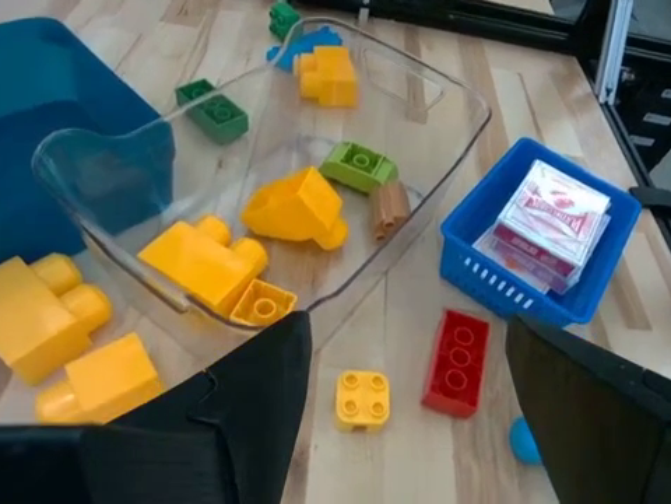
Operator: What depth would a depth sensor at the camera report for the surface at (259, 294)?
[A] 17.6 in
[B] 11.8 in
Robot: B
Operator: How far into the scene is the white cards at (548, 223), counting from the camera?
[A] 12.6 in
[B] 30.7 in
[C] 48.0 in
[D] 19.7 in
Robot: A
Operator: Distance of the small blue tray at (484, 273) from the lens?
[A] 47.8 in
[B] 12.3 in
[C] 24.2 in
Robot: B
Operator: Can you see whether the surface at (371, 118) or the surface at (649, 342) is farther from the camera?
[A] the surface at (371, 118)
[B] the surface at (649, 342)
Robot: A
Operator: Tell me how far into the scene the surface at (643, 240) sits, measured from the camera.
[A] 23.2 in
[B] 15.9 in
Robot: B
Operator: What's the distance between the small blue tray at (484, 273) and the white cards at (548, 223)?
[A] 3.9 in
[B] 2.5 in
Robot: B
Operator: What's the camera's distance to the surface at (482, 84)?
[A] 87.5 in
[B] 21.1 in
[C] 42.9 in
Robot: B
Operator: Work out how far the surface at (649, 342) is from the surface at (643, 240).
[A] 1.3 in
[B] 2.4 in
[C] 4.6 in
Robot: C
